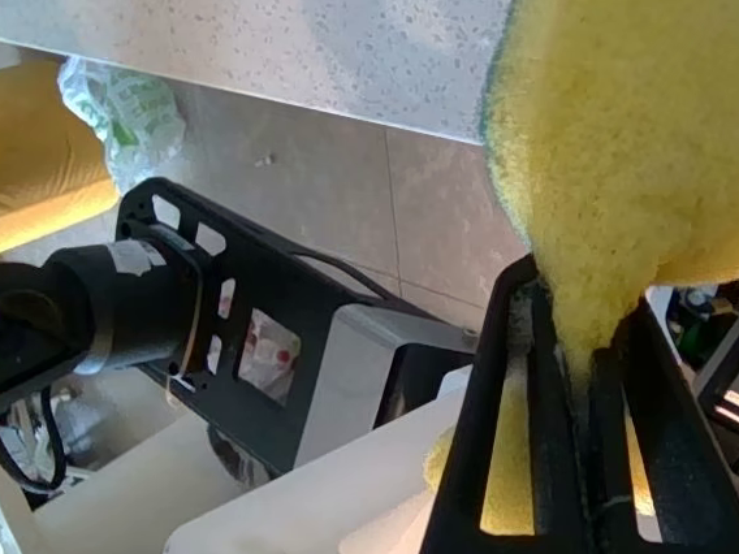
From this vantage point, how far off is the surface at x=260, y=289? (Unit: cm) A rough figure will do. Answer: approx. 59 cm
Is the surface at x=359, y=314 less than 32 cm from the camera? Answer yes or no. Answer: no
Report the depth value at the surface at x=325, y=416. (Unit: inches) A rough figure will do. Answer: approx. 22 in
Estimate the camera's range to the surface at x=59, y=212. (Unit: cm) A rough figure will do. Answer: approx. 217 cm
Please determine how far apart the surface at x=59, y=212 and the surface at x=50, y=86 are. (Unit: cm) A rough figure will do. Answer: approx. 31 cm
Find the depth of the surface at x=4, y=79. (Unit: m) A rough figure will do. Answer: approx. 2.16 m
